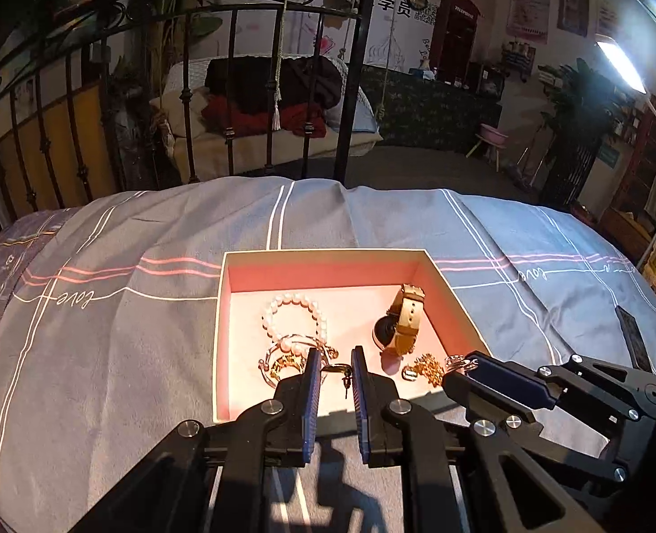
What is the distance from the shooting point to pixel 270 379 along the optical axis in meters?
0.194

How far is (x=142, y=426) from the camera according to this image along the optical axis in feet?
0.457

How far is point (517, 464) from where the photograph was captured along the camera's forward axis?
44 millimetres

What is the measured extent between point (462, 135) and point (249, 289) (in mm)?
2964

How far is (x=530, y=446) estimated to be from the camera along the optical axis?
6.6 centimetres

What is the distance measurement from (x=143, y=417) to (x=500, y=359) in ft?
1.022

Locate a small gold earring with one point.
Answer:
(341,371)

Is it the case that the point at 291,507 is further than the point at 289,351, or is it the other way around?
the point at 289,351

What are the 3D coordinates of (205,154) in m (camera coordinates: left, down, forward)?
(0.540, -0.498, 1.056)

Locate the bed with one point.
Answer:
(115, 341)

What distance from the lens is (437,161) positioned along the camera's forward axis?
2193mm

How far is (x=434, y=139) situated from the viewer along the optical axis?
2355 millimetres

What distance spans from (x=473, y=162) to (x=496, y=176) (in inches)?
12.63

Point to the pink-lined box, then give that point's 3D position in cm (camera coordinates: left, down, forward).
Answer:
(321, 269), at (0.7, 0.3, 25.9)

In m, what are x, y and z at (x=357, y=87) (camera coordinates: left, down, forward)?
(-0.079, -0.525, 0.675)

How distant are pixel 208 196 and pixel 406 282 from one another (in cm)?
29.2

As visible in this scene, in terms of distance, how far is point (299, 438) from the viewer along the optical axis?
6.7cm

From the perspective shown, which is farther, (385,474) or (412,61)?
(412,61)

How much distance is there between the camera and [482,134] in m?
2.297

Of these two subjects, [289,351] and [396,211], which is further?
[396,211]
